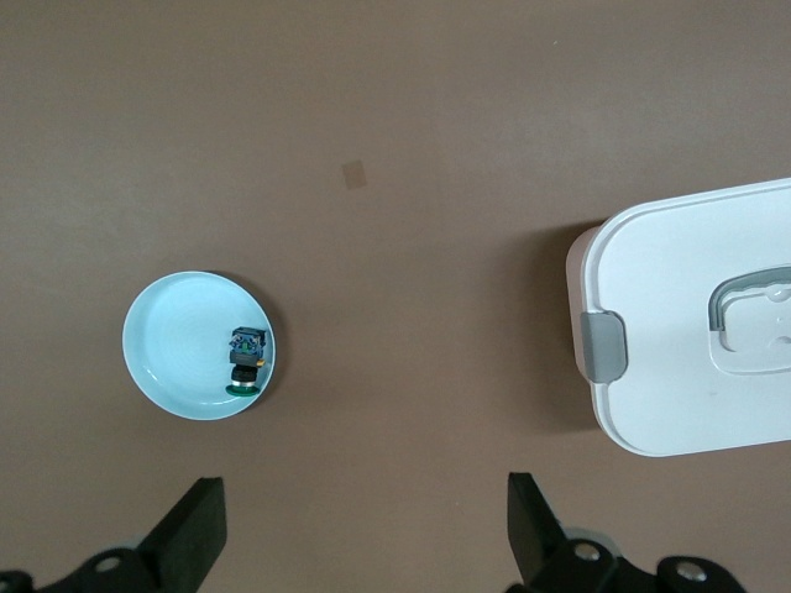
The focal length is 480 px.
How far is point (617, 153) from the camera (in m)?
0.54
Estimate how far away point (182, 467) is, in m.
0.62
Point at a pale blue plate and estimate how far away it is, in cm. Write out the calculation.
Pixel: (179, 324)
Endpoints: (198, 272), (198, 419)
Apparent span = 419 − 272 = 147 px
Real span ≈ 18.3 cm
Depth = focal length × real span / apparent span = 480 × 18.3 / 147 = 59.8 cm
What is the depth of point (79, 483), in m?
0.62
